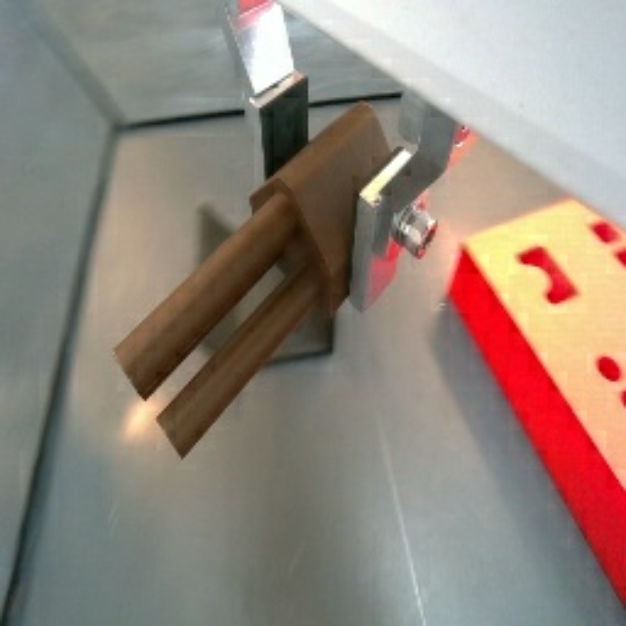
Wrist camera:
For this image, determine the depth of the spot at pixel <216, 152>. Give it in cm.
About 45.1 cm from the camera.
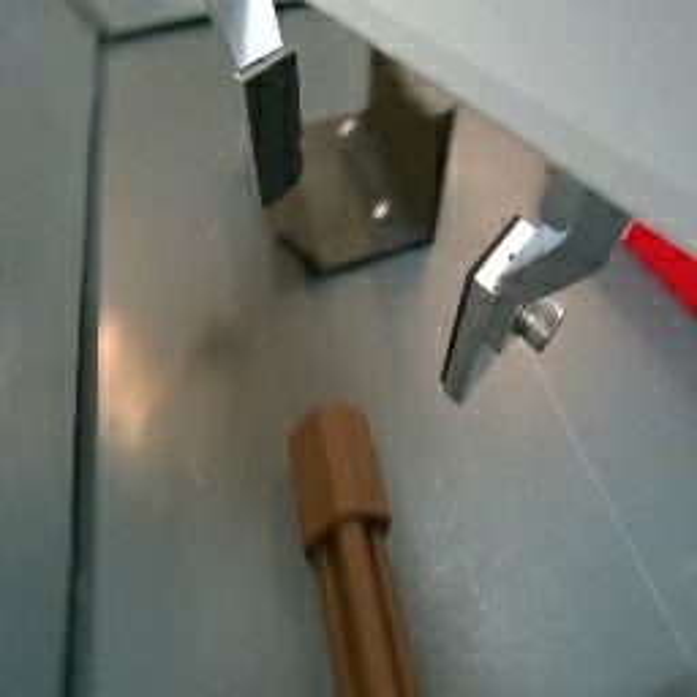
For this image, determine the depth of the spot at pixel <417, 417>. Give it in cm.
About 22.9 cm from the camera.
